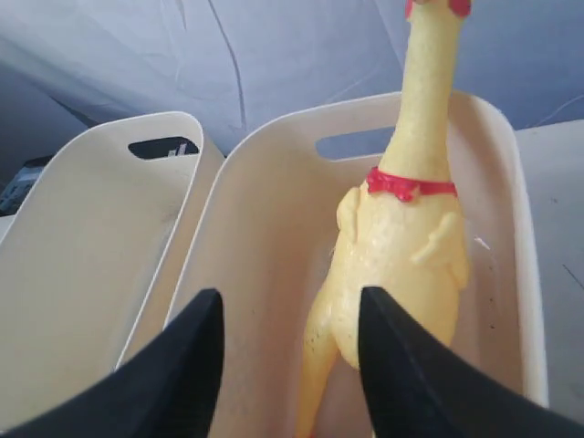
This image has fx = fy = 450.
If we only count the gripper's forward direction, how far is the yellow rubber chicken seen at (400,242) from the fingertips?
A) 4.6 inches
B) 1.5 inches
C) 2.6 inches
A
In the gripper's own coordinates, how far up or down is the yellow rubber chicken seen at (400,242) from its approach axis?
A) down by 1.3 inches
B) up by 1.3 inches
A
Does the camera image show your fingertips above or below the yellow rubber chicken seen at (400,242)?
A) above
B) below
B
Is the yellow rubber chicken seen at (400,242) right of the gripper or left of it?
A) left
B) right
B
